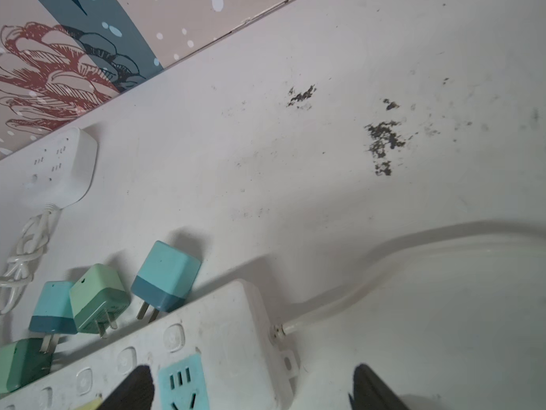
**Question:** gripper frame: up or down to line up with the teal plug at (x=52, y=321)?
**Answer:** To aim directly at the teal plug at (x=52, y=321), the end effector must shift, in its own frame, down.

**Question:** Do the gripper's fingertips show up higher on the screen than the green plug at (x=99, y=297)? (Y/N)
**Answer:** N.

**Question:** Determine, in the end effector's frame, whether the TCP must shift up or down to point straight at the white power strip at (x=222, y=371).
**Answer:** You'd move down.

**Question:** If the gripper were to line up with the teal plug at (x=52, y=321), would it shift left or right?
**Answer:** Left.

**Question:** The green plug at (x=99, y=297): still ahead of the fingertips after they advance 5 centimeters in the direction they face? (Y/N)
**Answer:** Y.

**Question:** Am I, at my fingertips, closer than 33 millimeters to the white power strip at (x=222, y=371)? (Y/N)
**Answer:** N.

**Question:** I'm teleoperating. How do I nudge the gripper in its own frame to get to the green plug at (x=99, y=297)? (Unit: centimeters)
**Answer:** It's 12.9 centimeters to the left, 6.8 centimeters down and 11.8 centimeters forward.

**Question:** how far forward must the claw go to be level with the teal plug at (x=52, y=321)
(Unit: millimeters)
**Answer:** Something like 120 millimeters.

